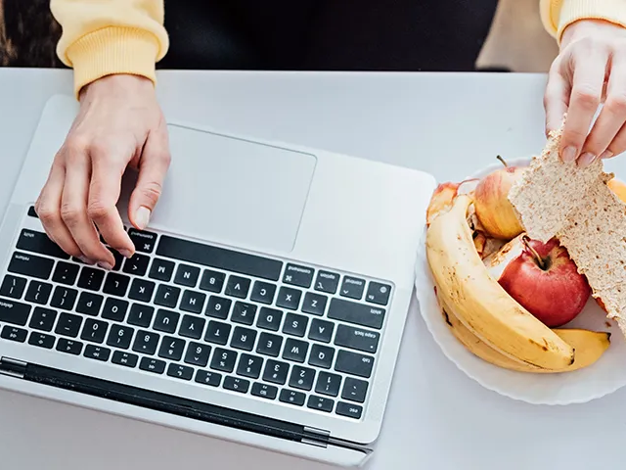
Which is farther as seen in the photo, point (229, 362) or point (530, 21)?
point (530, 21)

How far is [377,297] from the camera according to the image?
662mm

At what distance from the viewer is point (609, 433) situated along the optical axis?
0.64 meters

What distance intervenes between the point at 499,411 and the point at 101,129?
46cm

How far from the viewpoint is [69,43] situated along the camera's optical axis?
74 cm

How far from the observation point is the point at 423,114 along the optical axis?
74 cm

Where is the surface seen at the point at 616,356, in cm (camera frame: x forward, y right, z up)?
(61, 26, -11)

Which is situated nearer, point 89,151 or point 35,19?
point 89,151

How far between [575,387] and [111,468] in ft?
1.39

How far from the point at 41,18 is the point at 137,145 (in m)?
0.61

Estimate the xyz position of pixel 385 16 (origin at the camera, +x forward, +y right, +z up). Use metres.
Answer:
(1.13, 0.12, 0.35)

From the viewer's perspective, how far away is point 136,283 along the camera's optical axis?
67 centimetres

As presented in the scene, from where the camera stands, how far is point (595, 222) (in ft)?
1.97

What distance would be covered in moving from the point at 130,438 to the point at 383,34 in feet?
2.44

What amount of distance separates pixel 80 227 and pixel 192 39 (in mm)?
496

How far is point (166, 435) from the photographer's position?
67 centimetres

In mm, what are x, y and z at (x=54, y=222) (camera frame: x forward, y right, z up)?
(657, -234, 11)

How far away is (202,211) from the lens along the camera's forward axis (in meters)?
0.70

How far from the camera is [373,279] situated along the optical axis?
67 cm

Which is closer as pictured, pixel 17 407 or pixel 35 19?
pixel 17 407

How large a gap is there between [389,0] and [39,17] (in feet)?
1.85
